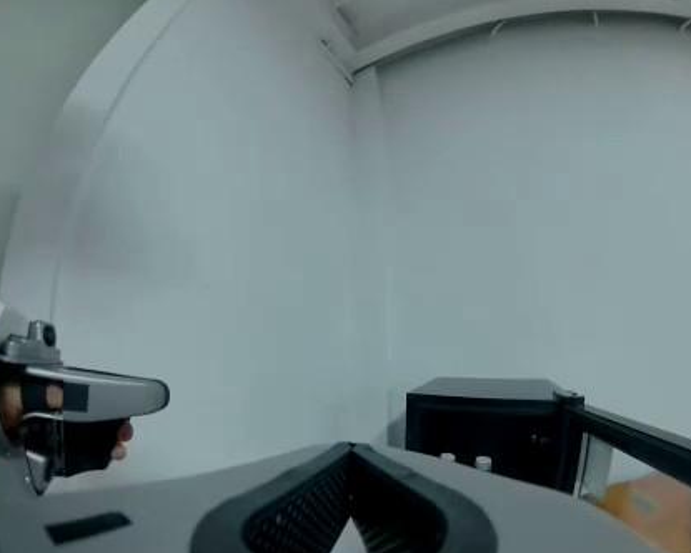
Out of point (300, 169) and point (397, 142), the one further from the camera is point (397, 142).
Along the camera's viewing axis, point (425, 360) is 84.8 cm out.
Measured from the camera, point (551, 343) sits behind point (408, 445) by 14.5 cm.
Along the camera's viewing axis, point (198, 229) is 56.2 cm out.
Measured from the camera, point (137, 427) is 35.1 cm away.
